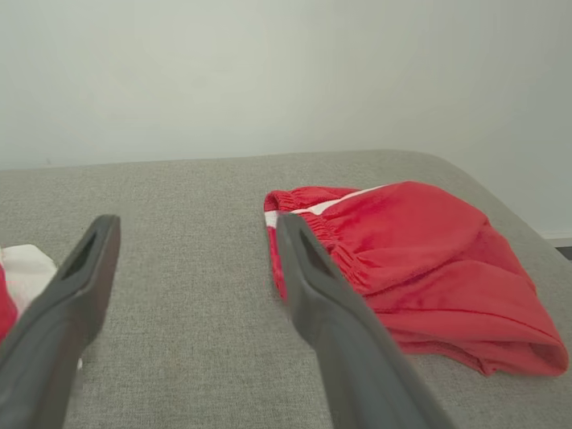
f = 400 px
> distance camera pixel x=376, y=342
It's 8.2 centimeters away.
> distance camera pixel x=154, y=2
It's 46.0 centimeters away.
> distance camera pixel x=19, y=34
It's 44.4 centimeters away.
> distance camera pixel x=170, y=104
It's 54.0 centimeters away.
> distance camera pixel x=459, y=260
It's 27.9 centimeters away.
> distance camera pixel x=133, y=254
It's 29.1 centimeters away.
